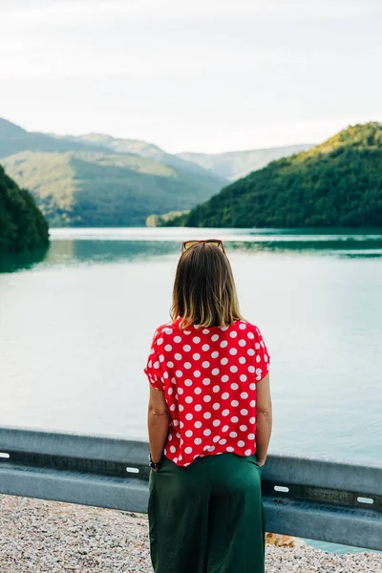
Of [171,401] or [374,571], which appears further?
[374,571]

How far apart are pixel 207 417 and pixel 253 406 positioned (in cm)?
15

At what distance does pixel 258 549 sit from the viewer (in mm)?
2459

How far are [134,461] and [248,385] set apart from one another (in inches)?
21.1

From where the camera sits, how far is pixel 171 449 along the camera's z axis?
2.52 m

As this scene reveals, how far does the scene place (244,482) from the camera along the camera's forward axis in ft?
7.91

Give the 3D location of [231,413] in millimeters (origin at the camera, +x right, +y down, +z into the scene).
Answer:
(129, 401, 2479)

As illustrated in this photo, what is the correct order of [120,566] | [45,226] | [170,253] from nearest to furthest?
[120,566] < [170,253] < [45,226]

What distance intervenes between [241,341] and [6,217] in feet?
215

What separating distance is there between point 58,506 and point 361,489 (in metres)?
2.95

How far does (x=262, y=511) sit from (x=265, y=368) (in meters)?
0.45

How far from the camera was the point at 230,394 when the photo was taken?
2.46 meters

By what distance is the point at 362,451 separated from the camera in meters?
9.09

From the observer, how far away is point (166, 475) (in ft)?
8.20

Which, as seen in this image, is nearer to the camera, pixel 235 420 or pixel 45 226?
pixel 235 420

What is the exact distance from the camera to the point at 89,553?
3.77m

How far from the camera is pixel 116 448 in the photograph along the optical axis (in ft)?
8.79

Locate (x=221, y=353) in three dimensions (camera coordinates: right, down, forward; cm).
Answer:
(9, 21, 244)

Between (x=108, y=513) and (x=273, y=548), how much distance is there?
4.68 ft

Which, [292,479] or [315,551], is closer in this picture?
[292,479]

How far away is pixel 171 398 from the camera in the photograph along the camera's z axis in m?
2.50

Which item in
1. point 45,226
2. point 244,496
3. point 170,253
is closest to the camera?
point 244,496

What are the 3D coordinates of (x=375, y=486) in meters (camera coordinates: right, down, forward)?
(0.56, 0.61, 2.39)
